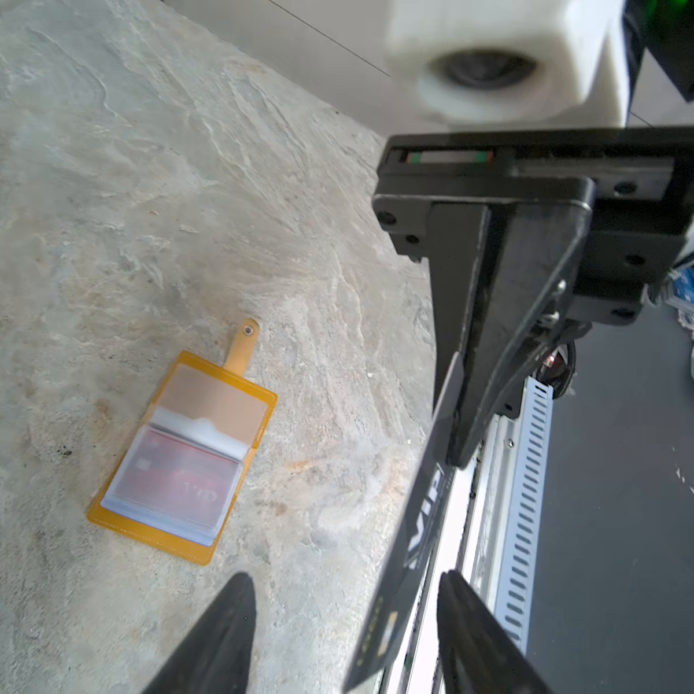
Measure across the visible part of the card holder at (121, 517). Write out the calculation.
Actual span ≈ 10.5 cm
Opposite edges: (147, 411), (254, 455)
Apparent span = √((254 − 147)² + (455 − 411)²) = 116 px
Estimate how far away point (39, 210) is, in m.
0.41
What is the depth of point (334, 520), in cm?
37.7
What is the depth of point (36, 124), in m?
0.45
